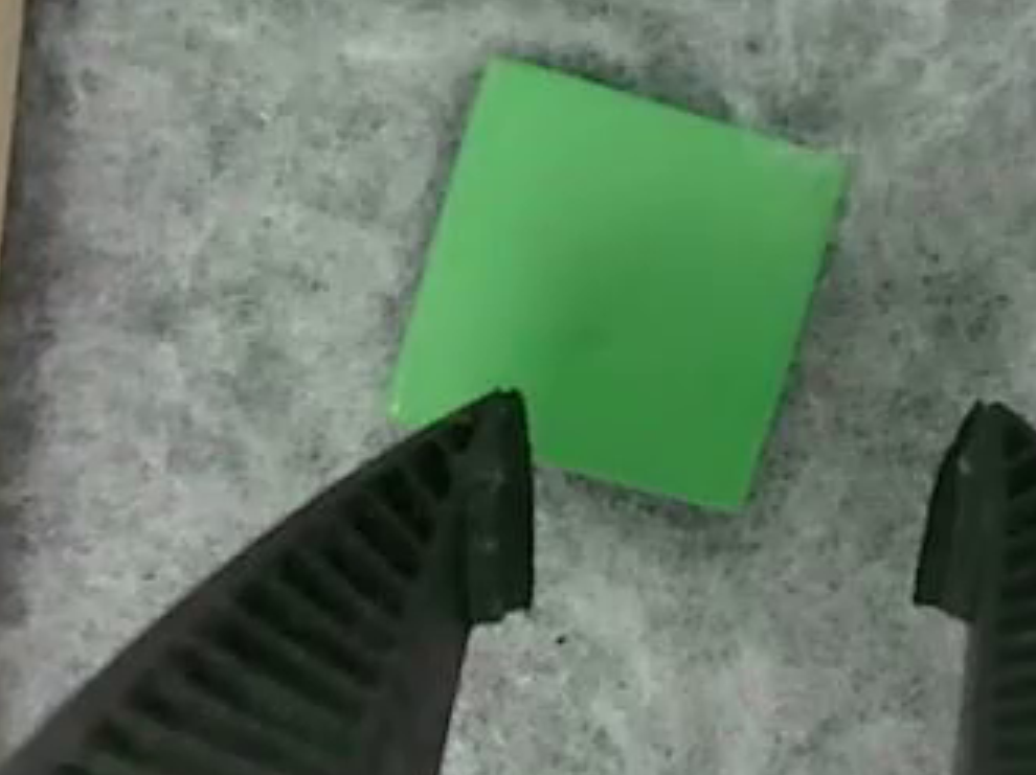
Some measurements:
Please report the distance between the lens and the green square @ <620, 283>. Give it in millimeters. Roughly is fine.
About 139 mm from the camera.
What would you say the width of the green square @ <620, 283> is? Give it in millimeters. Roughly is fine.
Looks like 37 mm.
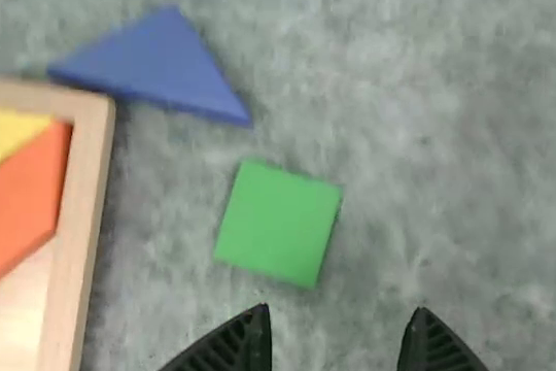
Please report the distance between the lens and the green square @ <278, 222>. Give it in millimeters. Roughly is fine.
About 161 mm from the camera.
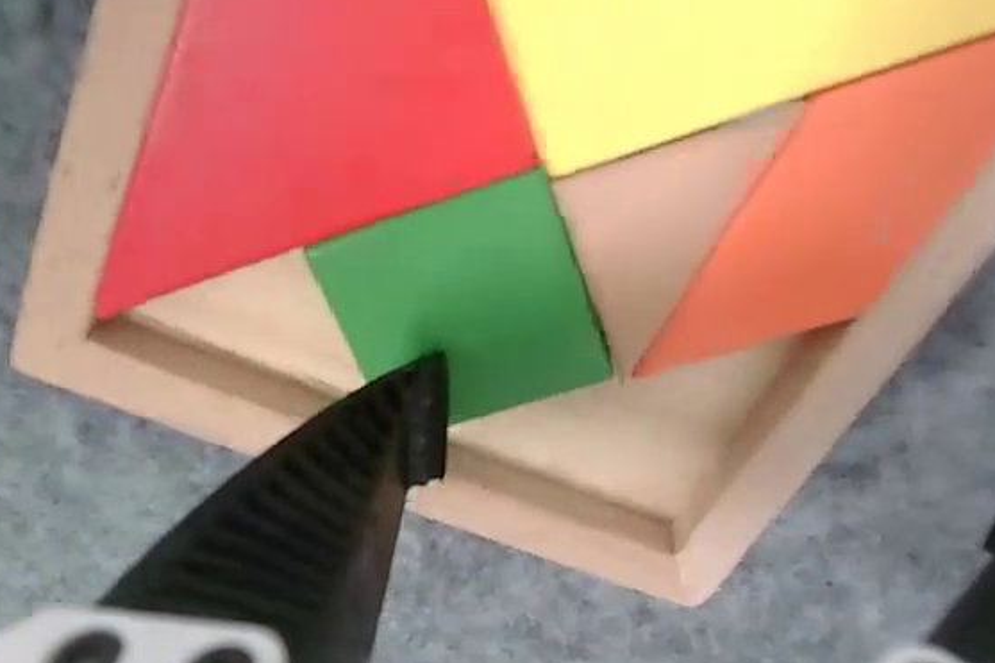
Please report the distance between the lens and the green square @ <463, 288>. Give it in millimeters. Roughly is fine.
About 120 mm from the camera.
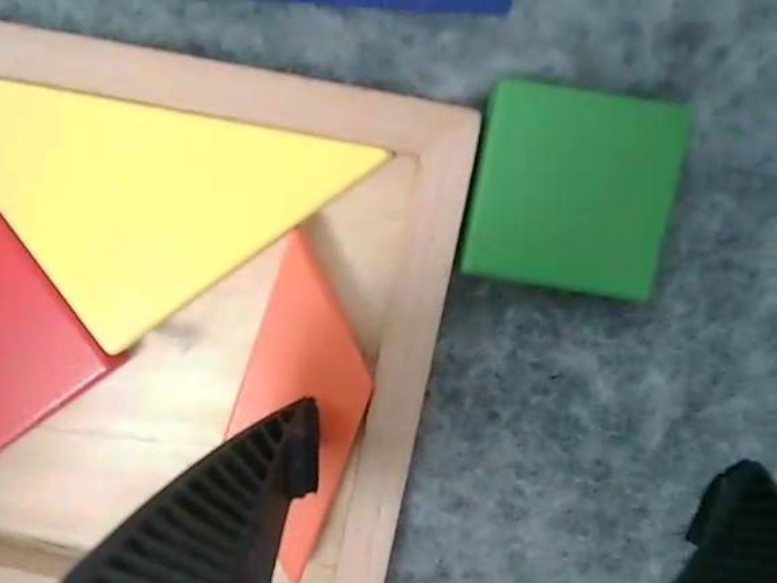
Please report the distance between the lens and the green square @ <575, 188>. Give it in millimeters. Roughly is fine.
About 113 mm from the camera.
